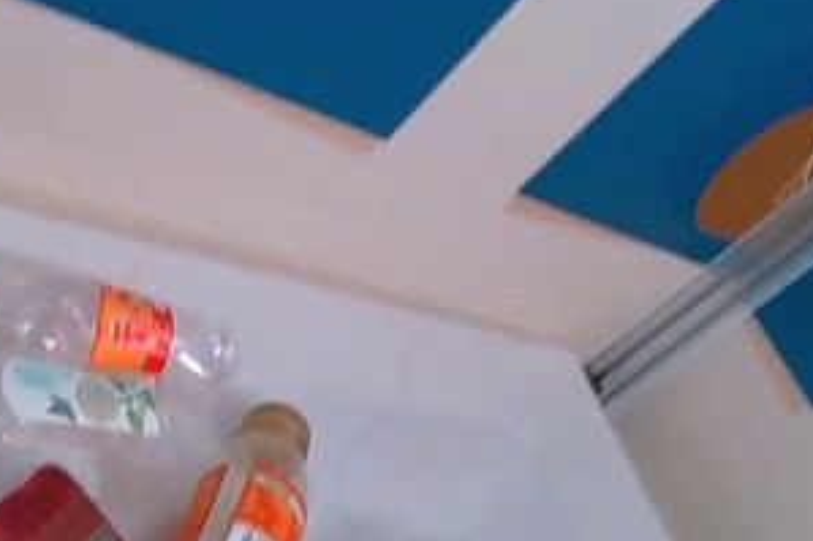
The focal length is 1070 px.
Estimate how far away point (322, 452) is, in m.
0.646
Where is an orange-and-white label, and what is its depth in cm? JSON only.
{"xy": [134, 327], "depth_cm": 52.8}
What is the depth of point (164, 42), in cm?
56.5
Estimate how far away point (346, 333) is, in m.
0.741
